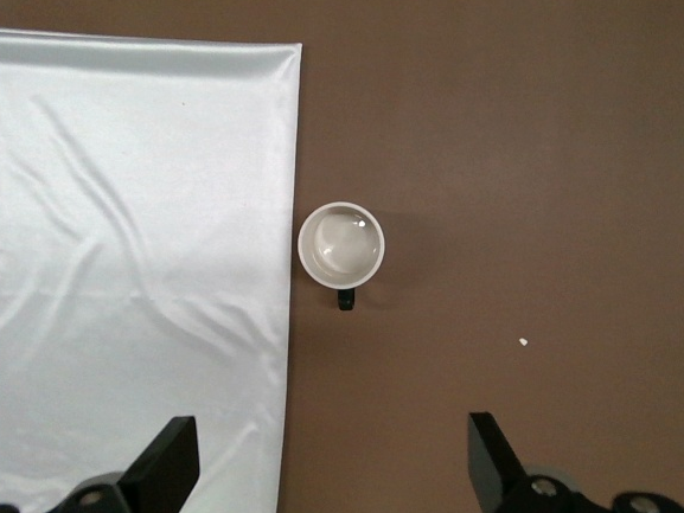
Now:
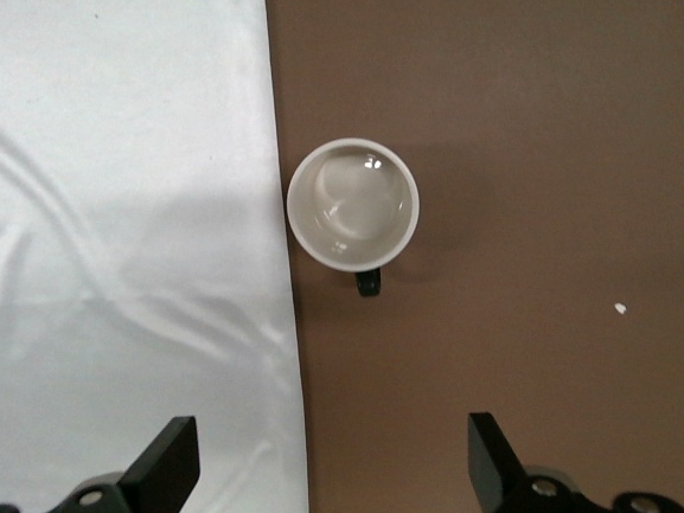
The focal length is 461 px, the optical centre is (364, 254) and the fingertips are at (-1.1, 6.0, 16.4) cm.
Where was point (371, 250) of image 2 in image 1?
[350, 279]
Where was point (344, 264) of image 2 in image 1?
[330, 284]
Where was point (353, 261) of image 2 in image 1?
[337, 283]
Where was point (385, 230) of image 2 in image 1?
[361, 268]
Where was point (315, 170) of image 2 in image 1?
[318, 221]
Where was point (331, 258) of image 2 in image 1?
[322, 279]
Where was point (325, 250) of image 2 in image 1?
[319, 274]
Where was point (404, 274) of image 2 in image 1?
[372, 302]
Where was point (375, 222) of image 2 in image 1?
[354, 260]
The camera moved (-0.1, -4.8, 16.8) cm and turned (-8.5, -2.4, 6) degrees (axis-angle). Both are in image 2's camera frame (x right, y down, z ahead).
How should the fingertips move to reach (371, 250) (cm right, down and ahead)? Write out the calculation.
Same point in image 1: (350, 279)
Lens distortion: small
Without the rotation = (350, 279) rotated by (8.5, 2.4, -6) degrees = (368, 211)
Parallax in y = 211 − 250 = -39 px
Pixels from centre = 211 − 254 = -43 px
Depth = (focal length × move down − pixels from centre × move ahead) ÷ parallax = (461 × (-4.8) − (-43) × 16.8) ÷ (-39) = (-2212.8 − (-722.4)) ÷ (-39) = -1490.4 ÷ (-39) = 38.2 cm
Right of the camera = (x − centre x) × depth ÷ focal length = (371 − 364) × 38.2 ÷ 461 = 0.6 cm
Down from the camera = (y − centre y) × depth ÷ focal length = (250 − 254) × 38.2 ÷ 461 = -0.3 cm
Offset = (right, down, depth) − fingertips = (0.6, -0.3, 38.2) − (-1.1, 6.0, 16.4) = (1.7, -6.3, 21.8) cm
Would closing now pinch that exact spot? no
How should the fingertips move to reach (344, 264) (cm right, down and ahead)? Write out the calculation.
Same point in image 1: (330, 284)
Lens distortion: small
Without the rotation = (330, 284) rotated by (8.5, 2.4, -6) degrees = (349, 218)
Parallax in y = 218 − 264 = -46 px
Pixels from centre = 218 − 254 = -36 px
Depth = (focal length × move down − pixels from centre × move ahead) ÷ parallax = (461 × (-4.8) − (-36) × 16.8) ÷ (-46) = (-2212.8 − (-604.8)) ÷ (-46) = -1608 ÷ (-46) = 35.0 cm
Right of the camera = (x − centre x) × depth ÷ focal length = (344 − 364) × 35.0 ÷ 461 = -1.5 cm
Down from the camera = (y − centre y) × depth ÷ focal length = (264 − 254) × 35.0 ÷ 461 = 0.8 cm
Offset = (right, down, depth) − fingertips = (-1.5, 0.8, 35.0) − (-1.1, 6.0, 16.4) = (-0.4, -5.2, 18.6) cm
Would closing now pinch that exact spot? no
